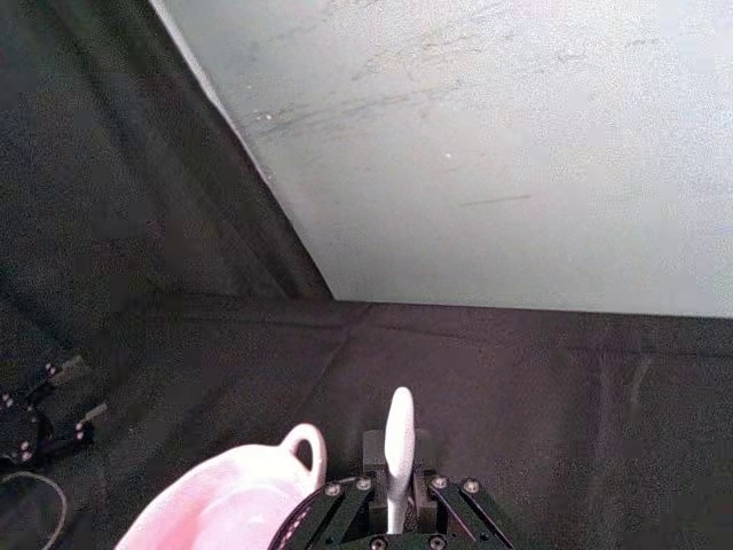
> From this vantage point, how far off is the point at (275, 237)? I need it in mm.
Around 965 millimetres.
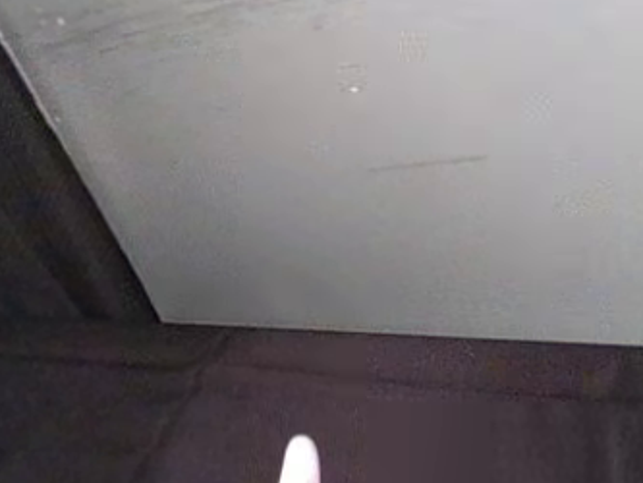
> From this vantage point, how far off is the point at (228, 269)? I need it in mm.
Around 976 millimetres.
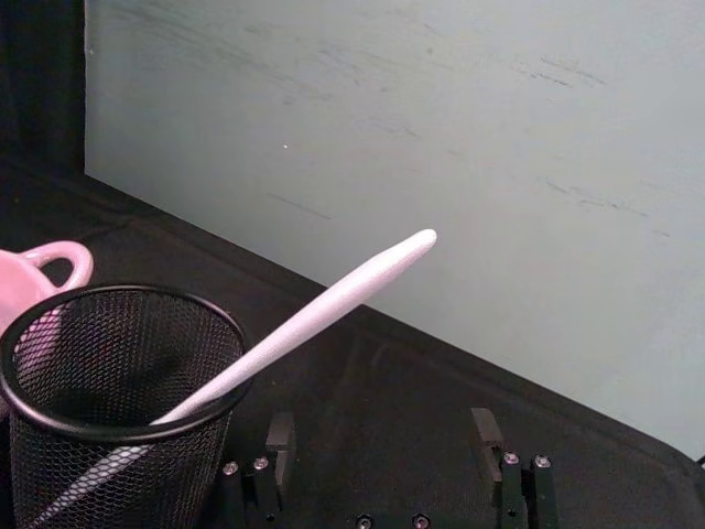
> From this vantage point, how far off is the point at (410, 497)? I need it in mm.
Around 272 millimetres.
